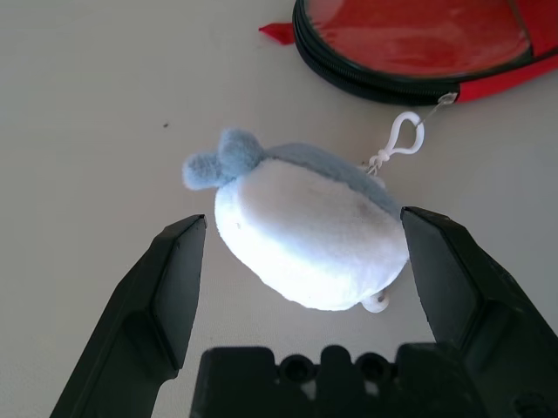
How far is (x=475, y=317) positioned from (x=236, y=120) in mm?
209

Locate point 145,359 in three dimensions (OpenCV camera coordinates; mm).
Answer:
(-31, 35, 79)

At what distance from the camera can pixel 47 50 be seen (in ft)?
0.987

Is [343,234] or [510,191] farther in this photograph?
[510,191]

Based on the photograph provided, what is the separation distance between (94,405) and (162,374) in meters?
0.025

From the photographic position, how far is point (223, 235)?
15.0 centimetres

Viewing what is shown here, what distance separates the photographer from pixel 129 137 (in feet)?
0.817

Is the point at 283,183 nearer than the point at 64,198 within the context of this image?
Yes

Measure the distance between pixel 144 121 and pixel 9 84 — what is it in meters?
0.133

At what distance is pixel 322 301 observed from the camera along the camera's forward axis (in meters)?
0.138

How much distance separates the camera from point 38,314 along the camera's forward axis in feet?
0.630

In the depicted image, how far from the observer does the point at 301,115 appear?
0.812 ft

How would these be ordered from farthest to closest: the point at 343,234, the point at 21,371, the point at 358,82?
the point at 358,82 → the point at 21,371 → the point at 343,234

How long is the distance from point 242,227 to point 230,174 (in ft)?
0.072

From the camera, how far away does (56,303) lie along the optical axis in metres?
0.194

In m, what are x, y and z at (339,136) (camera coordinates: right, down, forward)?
(0.041, -0.051, 0.236)

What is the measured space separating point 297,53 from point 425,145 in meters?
0.127

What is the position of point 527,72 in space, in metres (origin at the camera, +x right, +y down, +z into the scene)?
(0.163, -0.091, 0.226)

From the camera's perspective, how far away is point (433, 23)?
0.263 meters

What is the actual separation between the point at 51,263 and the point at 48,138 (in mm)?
104

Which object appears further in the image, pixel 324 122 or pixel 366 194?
pixel 324 122

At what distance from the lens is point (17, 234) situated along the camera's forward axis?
0.712 feet

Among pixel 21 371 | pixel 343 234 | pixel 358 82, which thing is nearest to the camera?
pixel 343 234
